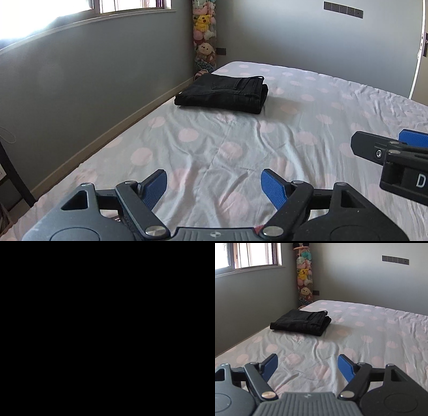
Please estimate how far the spot at (244,244) lies from the spot at (380,289). [centimetres] A rough figure will do. Don't use digits. two hundred twenty-three centimetres
The spot at (420,302) closer than 400 centimetres to the lens? yes
Is it the spot at (244,244) or the bed seen at (382,340) that's farther from the camera? the spot at (244,244)
Give me the depth of the spot at (337,306). [centimetres] A rough figure will do. Don't use digits. one hundred twenty-eight centimetres
